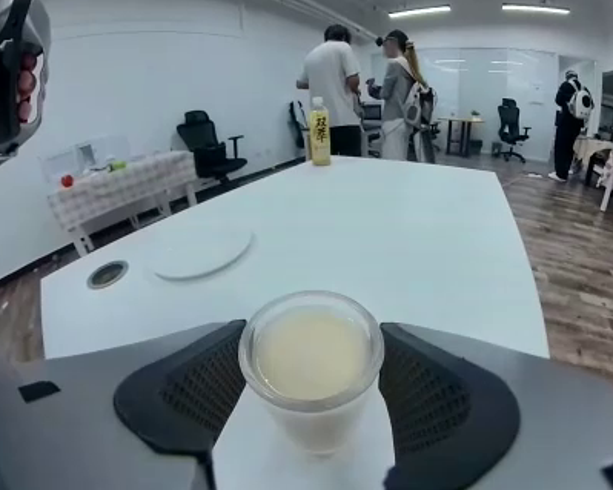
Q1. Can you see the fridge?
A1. No

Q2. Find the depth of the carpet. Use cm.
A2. Not in this picture

